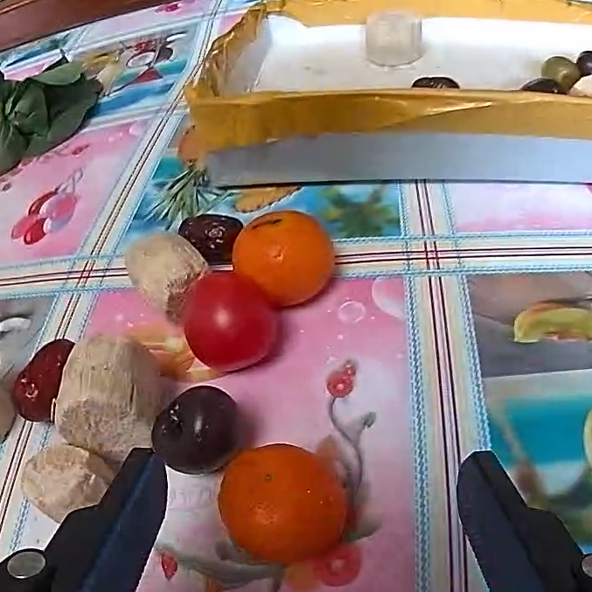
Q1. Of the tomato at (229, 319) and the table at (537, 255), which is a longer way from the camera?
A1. the table

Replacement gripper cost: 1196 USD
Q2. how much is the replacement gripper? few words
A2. 1196 USD

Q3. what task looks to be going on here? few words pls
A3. Picking up and sorting produce

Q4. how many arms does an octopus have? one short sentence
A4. An octopus has eight arms.

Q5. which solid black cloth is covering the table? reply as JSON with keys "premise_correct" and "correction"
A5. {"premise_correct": false, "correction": "The table covering is not solid black; it is a colourful patterned cloth with pink and blue panels."}

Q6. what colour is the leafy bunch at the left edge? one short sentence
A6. The leafy bunch is dark green.

